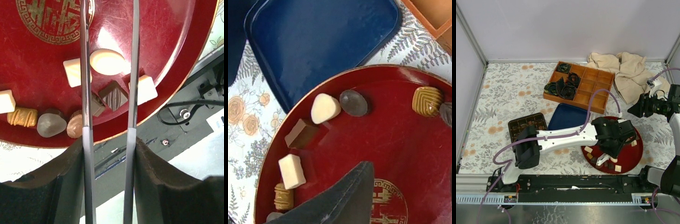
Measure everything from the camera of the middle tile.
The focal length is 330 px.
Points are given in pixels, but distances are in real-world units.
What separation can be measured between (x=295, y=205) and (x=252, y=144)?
0.359 ft

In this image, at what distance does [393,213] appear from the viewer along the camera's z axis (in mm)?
323

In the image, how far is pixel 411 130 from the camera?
327 millimetres

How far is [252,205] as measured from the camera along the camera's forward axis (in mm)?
447

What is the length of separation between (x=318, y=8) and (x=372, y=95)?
14.9 cm

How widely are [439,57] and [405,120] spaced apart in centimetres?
7.4

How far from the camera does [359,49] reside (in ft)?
1.270

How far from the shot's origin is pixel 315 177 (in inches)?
15.35

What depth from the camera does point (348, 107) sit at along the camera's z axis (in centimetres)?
35.6

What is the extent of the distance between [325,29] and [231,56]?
15.0 centimetres

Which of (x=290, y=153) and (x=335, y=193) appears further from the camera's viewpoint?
(x=290, y=153)

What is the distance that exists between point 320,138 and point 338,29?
133 mm

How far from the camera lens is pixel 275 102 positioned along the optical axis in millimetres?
454

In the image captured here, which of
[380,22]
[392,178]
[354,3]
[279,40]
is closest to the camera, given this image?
[392,178]

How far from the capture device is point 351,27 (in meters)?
0.399

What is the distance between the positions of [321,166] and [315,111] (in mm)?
63

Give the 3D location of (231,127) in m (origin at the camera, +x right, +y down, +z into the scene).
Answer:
(-0.145, 0.022, 0.495)

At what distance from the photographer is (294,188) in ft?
1.328

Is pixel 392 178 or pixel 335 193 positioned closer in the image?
pixel 335 193

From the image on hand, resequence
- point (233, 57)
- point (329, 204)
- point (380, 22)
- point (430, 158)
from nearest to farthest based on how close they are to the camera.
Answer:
1. point (329, 204)
2. point (430, 158)
3. point (380, 22)
4. point (233, 57)

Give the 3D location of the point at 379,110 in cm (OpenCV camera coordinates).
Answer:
(4.2, -0.1, 35.3)

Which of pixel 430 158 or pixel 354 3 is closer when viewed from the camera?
pixel 430 158

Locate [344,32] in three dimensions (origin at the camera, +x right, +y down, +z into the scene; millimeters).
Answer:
(7, -93, 404)
